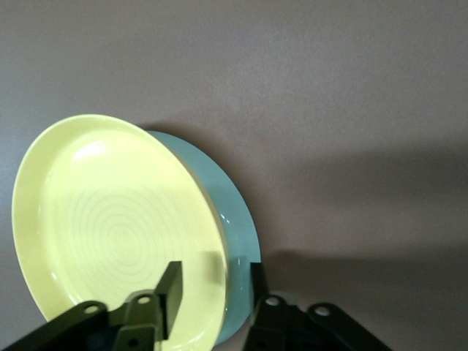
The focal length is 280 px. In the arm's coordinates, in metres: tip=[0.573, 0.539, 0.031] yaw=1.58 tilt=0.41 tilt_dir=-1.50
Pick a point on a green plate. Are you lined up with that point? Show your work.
Green plate: at (240, 220)
Spot straight below the gripper: (226, 269)
Gap right in the picture ≈ 0.003 m
Gap up in the picture ≈ 0.028 m
Picture right, in the arm's axes = (cos(yaw), sin(yaw)) = (cos(1.58), sin(1.58)) = (-0.009, 1.000)
Picture up, in the arm's axes = (-sin(yaw), cos(yaw)) = (-1.000, -0.009)
Move = gap right × picture right + gap up × picture up = 0.003 × (-0.009, 1.000) + 0.028 × (-1.000, -0.009) = (-0.028, 0.003) m
New position = tip + move = (0.573, 0.539) + (-0.028, 0.003) = (0.545, 0.542) m
Distance to move = √((-0.028)² + 0.003²) = 0.028 m
Lined up (within 0.02 m)? 0.028 ≥ 0.02, so no
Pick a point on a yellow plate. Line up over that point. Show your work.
Yellow plate: at (110, 220)
Spot straight below the gripper: (226, 269)
Gap right in the picture ≈ -0.104 m
Gap up in the picture ≈ 0.018 m
Picture right, in the arm's axes = (cos(yaw), sin(yaw)) = (cos(1.58), sin(1.58)) = (-0.009, 1.000)
Picture up, in the arm's axes = (-sin(yaw), cos(yaw)) = (-1.000, -0.009)
Move = gap right × picture right + gap up × picture up = -0.104 × (-0.009, 1.000) + 0.018 × (-1.000, -0.009) = (-0.017, -0.104) m
New position = tip + move = (0.573, 0.539) + (-0.017, -0.104) = (0.556, 0.435) m
Distance to move = √((-0.017)² + (-0.104)²) = 0.105 m
Lined up before moving (within 0.02 m)? 0.105 ≥ 0.02, so no
